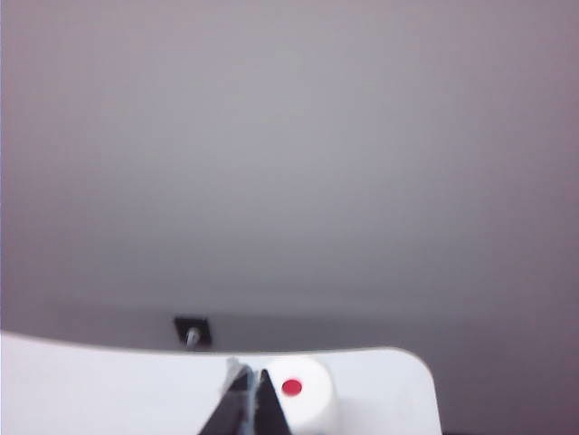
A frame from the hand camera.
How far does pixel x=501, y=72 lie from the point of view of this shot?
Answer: 62.4 cm
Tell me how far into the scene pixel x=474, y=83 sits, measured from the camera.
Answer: 63.9 cm
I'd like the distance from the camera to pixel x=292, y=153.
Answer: 75.1 cm
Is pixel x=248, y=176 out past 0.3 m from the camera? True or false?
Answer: true
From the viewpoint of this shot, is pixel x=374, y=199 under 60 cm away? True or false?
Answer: false
